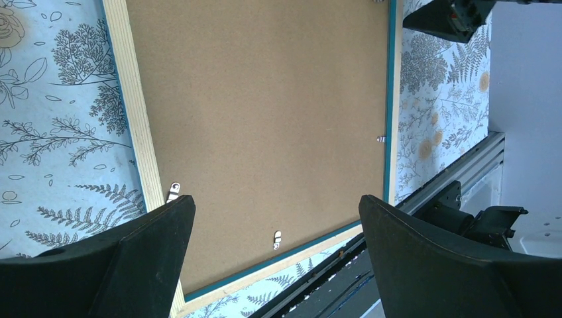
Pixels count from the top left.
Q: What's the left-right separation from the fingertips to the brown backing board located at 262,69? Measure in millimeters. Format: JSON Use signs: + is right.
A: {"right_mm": -18}
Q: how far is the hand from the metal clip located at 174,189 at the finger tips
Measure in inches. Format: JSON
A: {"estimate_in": 6.0}
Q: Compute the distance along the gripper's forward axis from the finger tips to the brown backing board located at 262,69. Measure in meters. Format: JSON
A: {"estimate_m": 0.179}
